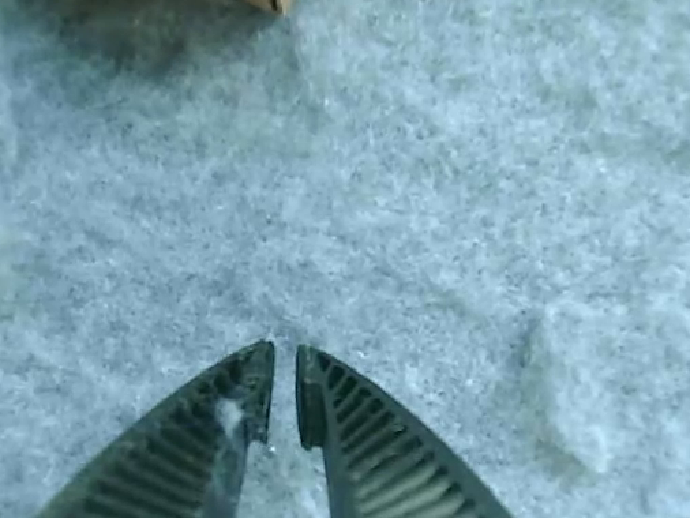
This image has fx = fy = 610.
How far away does the surface at (45, 352) sit from the point where this was shot? (Unit: centimeters) Use a full sentence. The z-distance from the camera to the surface at (45, 352) is 13.0 cm.
How far away does the surface at (533, 387) sit from the point where this was shot? (Unit: centimeters) Use a full sentence. The z-distance from the camera to the surface at (533, 387) is 13.7 cm.
How far away does the surface at (411, 96) sit from the point where this was shot? (Unit: centimeters) Use a full sentence. The z-distance from the camera to the surface at (411, 96) is 14.2 cm.
How far away does the surface at (644, 451) sit from the point where this was shot? (Unit: centimeters) Use a full sentence. The z-distance from the camera to the surface at (644, 451) is 13.7 cm.
How far away does the surface at (62, 464) sit from the point where this was shot? (Unit: centimeters) Use a full sentence. The z-distance from the camera to the surface at (62, 464) is 12.8 cm.
